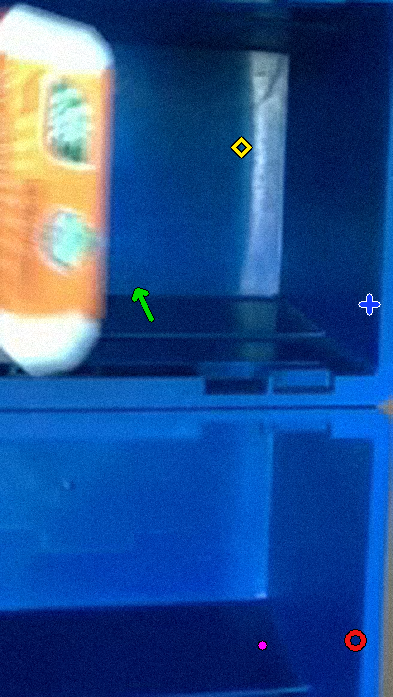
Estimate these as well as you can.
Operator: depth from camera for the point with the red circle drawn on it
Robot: ~20.3 cm
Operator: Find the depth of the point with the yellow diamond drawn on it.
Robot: ~24.1 cm
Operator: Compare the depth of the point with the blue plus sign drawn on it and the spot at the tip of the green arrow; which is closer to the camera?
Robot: the point with the blue plus sign drawn on it
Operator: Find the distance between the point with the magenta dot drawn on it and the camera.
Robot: ~25.6 cm
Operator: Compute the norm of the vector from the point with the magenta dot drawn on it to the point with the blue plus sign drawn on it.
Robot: ~12.0 cm
